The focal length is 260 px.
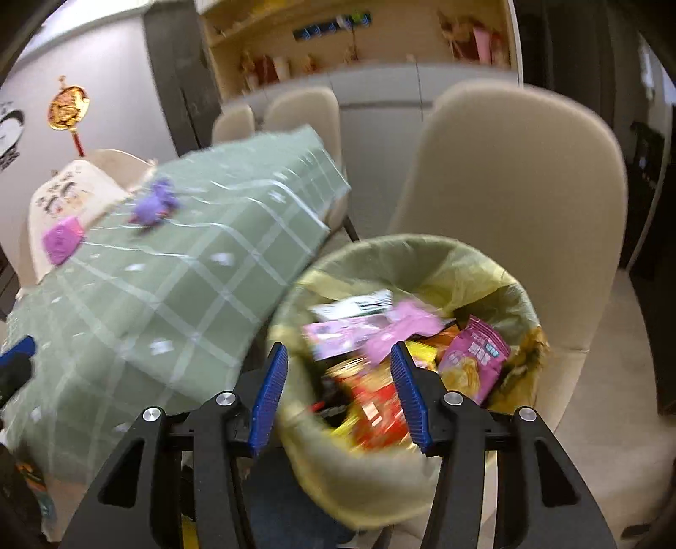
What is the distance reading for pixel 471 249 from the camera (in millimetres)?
227

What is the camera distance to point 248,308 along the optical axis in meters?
0.242

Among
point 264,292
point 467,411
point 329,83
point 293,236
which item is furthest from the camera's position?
point 329,83

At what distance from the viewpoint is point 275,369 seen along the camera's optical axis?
9.9cm

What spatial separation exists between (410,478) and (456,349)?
128 mm

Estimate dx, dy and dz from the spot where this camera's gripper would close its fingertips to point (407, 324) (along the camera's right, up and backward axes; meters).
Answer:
(0.060, 0.000, -0.096)

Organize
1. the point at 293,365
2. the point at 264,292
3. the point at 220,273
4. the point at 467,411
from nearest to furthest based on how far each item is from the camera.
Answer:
the point at 467,411, the point at 293,365, the point at 220,273, the point at 264,292

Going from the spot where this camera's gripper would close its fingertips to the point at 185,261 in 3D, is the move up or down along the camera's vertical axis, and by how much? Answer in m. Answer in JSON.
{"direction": "up", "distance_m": 0.057}

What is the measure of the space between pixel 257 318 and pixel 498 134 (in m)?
0.433

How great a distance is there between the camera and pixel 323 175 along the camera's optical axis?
411 millimetres

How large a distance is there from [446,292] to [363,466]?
0.610 ft

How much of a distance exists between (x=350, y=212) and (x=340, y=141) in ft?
1.942

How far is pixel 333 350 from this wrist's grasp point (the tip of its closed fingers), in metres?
0.078

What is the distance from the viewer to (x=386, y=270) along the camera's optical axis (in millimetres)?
271

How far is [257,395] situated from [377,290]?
0.212 metres

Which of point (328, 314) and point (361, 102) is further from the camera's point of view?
point (361, 102)

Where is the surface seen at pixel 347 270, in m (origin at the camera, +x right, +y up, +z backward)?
(0.008, 0.013, -0.259)

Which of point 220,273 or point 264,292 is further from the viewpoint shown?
point 264,292

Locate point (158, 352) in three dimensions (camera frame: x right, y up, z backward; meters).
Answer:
(-0.146, -0.056, -0.170)

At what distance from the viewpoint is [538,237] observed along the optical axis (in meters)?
0.315

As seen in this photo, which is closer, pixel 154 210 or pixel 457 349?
pixel 457 349

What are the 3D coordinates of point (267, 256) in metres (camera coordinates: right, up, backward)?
(-0.073, 0.028, -0.261)

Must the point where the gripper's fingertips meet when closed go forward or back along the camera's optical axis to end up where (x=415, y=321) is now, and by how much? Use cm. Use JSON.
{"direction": "forward", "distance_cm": 10.0}

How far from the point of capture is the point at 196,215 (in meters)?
0.268

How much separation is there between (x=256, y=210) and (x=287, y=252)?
0.188 feet

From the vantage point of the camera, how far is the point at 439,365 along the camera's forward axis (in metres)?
0.201

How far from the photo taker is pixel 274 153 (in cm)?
41.2
